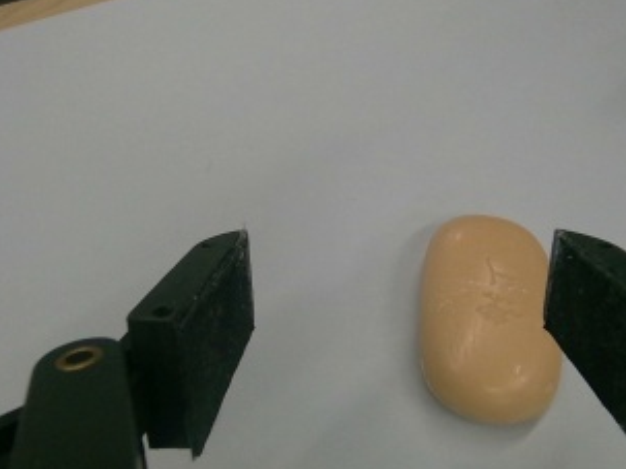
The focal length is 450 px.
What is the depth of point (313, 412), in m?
0.17
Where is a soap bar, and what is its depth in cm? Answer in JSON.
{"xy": [488, 352], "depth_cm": 16.5}
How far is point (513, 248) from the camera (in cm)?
19.1
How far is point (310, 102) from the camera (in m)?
0.28
